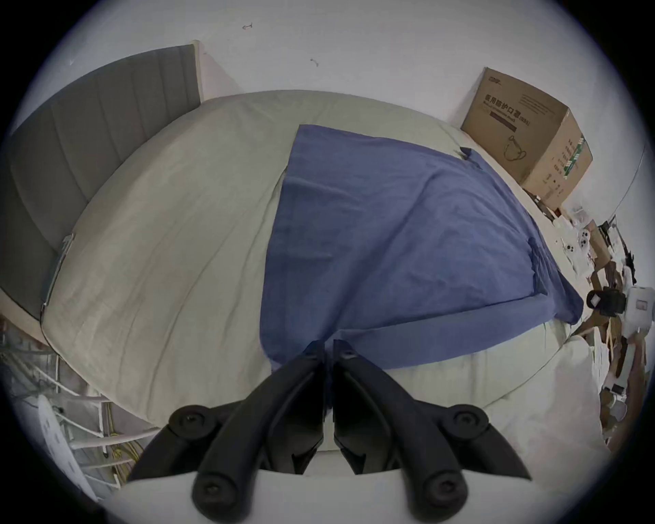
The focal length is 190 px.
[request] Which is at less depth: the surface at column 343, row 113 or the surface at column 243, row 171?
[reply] The surface at column 243, row 171.
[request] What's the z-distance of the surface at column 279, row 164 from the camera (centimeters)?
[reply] 28.1 cm.
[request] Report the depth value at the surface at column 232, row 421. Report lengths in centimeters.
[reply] 4.2 cm.
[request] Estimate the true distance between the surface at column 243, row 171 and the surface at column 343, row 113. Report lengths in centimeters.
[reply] 43.4 cm.
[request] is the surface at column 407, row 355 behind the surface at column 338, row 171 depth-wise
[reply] No.
